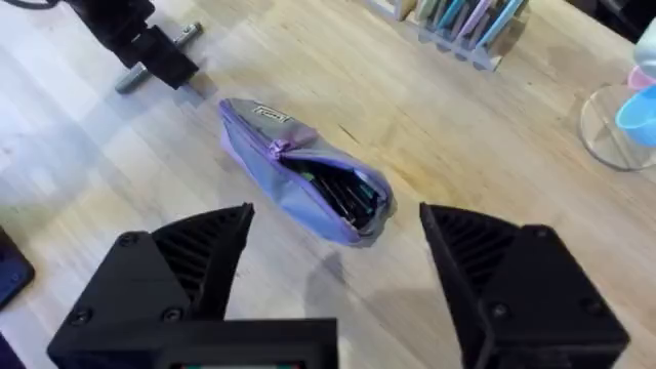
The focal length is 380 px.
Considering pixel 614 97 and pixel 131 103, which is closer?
pixel 614 97

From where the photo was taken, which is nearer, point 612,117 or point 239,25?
point 612,117

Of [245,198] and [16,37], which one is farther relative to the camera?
[16,37]

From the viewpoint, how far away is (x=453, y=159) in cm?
44.2

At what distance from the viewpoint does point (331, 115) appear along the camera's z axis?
46.9cm

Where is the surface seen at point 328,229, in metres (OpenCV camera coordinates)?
(-0.004, 0.049, 0.367)

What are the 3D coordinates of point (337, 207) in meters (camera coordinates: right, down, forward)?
(0.005, 0.028, 0.371)

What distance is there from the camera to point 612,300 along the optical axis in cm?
39.2

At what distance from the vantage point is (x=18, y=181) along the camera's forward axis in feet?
1.588

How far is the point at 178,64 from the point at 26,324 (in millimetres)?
354

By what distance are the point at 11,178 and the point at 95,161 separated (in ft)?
0.375

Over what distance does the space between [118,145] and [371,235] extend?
1.128 feet

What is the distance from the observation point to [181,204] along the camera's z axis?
0.458 meters

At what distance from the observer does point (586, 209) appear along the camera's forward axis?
416mm

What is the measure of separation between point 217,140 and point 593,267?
454 mm

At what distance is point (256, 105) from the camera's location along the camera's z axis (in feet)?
1.418

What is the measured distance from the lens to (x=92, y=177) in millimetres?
477
